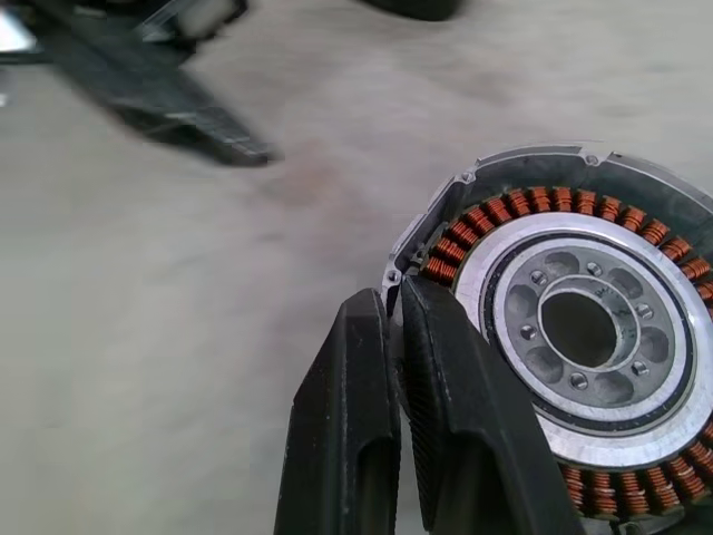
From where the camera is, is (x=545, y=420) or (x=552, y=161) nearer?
(x=545, y=420)

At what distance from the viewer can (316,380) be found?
2.60 inches

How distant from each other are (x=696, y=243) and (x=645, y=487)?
63 mm

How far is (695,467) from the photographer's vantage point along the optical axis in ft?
0.27

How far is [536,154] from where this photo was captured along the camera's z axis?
4.41 inches

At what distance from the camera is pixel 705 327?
95 mm

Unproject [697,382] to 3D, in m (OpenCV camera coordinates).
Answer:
(0.072, 0.024, 0.090)

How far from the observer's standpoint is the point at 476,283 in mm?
100

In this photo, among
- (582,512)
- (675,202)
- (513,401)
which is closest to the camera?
(513,401)

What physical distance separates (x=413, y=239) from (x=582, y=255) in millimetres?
40

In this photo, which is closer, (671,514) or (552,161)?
(671,514)

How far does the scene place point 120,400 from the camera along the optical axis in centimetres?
11.6

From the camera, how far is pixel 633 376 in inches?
3.61

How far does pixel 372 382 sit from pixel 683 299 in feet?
0.27

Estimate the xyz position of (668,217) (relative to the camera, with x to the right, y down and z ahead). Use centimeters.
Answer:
(8.2, -1.3, 11.2)

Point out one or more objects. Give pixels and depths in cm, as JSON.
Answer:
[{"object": "silver disc", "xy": [579, 336], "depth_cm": 9.8}]

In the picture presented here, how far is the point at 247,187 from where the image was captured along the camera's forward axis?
0.15 meters
